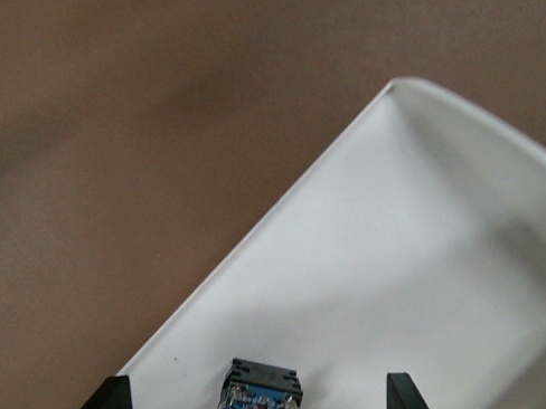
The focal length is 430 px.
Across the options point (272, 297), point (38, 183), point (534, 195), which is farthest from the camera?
point (38, 183)

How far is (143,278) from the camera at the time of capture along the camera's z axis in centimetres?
35.7

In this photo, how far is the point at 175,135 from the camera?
355mm

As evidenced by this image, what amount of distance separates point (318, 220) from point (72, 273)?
236mm

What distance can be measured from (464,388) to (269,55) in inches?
10.92

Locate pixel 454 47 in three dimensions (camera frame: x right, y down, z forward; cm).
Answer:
(15.0, -13.0, 35.6)

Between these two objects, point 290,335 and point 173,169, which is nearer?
point 290,335

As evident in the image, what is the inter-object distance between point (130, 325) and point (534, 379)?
0.961 feet

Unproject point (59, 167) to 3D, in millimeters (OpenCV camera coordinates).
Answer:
(-171, -30, 354)

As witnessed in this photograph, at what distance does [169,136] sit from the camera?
1.165 ft

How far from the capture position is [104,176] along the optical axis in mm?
355

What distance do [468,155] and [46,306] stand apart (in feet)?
1.107

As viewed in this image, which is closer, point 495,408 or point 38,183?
point 495,408

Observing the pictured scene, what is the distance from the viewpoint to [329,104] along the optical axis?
1.171 ft

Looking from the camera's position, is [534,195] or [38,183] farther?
[38,183]

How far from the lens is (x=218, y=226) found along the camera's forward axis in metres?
0.360

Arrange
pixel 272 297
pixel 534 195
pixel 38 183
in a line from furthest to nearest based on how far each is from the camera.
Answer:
pixel 38 183
pixel 534 195
pixel 272 297

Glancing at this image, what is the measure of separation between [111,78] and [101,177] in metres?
0.079

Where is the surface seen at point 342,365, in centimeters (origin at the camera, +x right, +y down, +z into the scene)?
(4.0, 9.3, 24.2)

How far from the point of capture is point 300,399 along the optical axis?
0.213 metres

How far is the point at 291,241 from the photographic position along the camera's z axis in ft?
0.726

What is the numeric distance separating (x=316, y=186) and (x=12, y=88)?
27.6cm

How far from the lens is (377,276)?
0.782 ft
